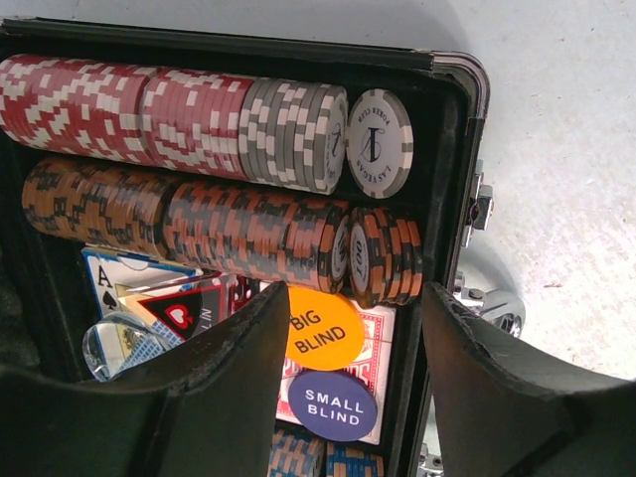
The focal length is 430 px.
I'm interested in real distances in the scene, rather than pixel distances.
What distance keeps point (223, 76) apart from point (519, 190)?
125 mm

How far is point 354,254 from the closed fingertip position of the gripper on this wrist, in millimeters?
21

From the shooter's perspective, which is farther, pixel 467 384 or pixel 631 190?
pixel 631 190

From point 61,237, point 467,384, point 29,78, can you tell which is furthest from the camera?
point 61,237

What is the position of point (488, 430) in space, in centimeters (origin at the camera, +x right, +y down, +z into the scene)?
(2.9, 3.3, 7.0)

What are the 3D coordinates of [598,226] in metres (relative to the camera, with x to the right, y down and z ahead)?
(0.116, -0.005, 0.165)

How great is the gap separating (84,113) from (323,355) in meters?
0.141

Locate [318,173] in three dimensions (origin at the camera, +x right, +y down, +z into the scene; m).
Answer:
(0.001, -0.023, 0.150)

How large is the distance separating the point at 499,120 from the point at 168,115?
0.408 feet

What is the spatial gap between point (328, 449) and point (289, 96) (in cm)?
18.6

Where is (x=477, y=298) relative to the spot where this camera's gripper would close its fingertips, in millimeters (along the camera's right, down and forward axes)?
(51, 6, 16)

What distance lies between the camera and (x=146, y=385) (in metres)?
0.066

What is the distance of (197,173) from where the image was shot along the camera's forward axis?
0.190 meters

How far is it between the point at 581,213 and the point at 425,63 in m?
0.094

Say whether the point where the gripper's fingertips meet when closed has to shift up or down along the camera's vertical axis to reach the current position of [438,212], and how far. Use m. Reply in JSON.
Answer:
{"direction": "up", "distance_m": 0.027}

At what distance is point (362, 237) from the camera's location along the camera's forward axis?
16.0 cm

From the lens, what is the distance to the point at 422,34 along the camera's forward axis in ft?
0.523

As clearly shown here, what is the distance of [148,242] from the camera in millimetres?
187

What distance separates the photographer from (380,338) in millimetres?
194

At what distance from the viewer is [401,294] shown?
0.527ft

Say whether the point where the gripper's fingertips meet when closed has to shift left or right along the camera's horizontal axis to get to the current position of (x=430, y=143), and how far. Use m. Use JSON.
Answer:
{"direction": "right", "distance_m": 0.026}

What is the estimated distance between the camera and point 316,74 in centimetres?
15.0

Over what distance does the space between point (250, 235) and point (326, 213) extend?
31 millimetres

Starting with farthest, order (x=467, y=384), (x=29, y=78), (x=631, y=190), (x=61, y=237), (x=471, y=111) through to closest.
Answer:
(x=61, y=237)
(x=29, y=78)
(x=631, y=190)
(x=471, y=111)
(x=467, y=384)

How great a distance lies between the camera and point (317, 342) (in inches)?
7.98

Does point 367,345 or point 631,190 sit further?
point 367,345

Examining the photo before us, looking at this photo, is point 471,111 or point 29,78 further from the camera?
point 29,78
